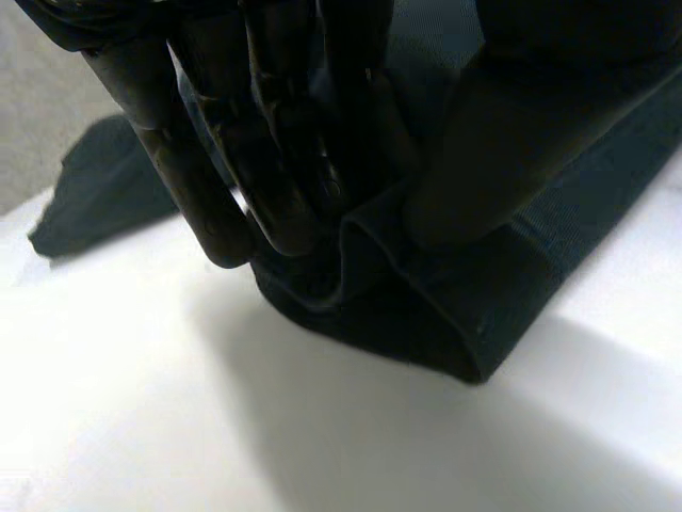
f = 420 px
Comparing the spot at pixel (x=81, y=63) and the spot at pixel (x=2, y=338), the smaller distance from the camera belongs to the spot at pixel (x=2, y=338).
The vector from the spot at pixel (x=81, y=63) to the spot at pixel (x=50, y=78) has a length of 4.5 centimetres.
The 3D distance between the spot at pixel (x=13, y=178) and the spot at pixel (x=22, y=78) comes to 13.3 centimetres.
The spot at pixel (x=18, y=208) and the spot at pixel (x=2, y=338) are 40.5 centimetres apart.
